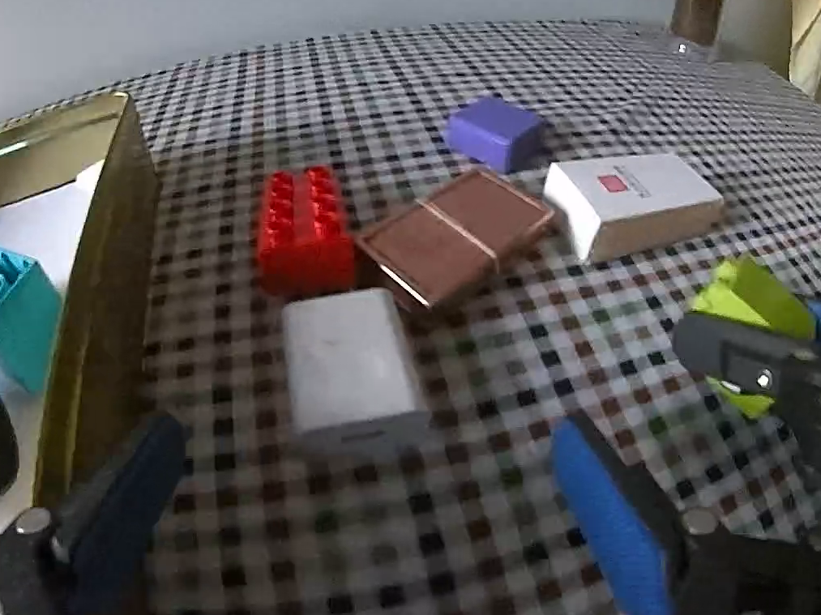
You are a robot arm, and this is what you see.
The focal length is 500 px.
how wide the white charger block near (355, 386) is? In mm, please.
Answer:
35mm
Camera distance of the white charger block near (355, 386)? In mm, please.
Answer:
131mm
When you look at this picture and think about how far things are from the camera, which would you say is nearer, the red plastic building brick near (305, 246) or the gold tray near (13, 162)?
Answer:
The red plastic building brick
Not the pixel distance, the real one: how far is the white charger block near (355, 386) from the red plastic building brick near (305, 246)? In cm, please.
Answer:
4.9cm
